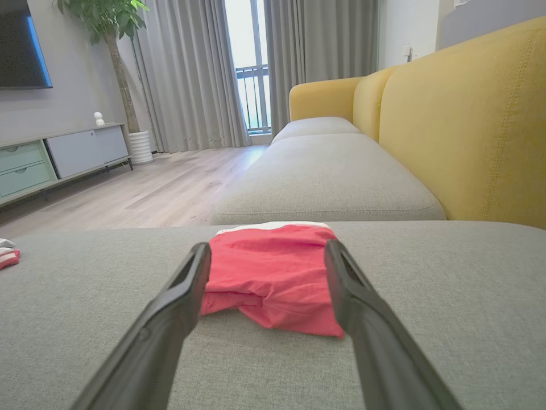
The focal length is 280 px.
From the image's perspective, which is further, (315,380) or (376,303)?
(315,380)

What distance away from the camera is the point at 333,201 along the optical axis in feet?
2.124

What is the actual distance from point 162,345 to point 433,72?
0.975 metres

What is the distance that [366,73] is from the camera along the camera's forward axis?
3.389m

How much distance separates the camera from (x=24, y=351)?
24.4 cm

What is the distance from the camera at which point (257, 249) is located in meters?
0.307

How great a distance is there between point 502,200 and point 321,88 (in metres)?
2.394

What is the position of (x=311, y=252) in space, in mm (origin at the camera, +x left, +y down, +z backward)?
(-41, 51, -301)

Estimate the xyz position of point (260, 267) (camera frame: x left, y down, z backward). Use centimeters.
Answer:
(1.3, 6.0, -26.7)

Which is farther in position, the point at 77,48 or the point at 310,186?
the point at 77,48

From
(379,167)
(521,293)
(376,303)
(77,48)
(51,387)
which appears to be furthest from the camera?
(77,48)

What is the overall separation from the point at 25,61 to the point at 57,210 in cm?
131.0

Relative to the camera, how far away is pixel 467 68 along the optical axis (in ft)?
2.016

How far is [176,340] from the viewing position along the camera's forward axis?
7.2cm

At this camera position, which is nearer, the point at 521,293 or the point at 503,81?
the point at 521,293

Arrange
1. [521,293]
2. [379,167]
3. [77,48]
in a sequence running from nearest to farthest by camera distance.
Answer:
[521,293], [379,167], [77,48]

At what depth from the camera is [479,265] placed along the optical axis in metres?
0.321

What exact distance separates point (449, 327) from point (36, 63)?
3.230 meters

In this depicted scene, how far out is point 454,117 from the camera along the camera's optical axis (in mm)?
651

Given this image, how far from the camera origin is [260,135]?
385.9 centimetres

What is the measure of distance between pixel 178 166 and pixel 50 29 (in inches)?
64.52

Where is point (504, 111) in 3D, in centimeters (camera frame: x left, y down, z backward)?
(-40.2, -16.2, -50.0)

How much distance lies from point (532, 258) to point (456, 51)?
609 mm
